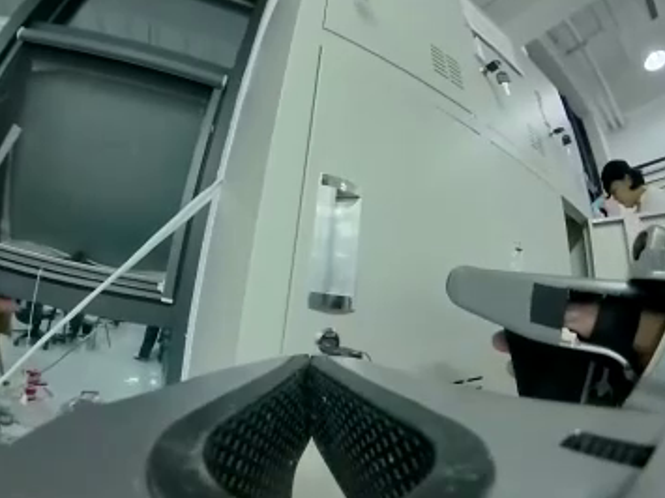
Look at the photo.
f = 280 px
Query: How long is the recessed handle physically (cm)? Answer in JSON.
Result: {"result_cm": 10.5}
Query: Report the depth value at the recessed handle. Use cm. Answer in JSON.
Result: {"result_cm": 21.9}
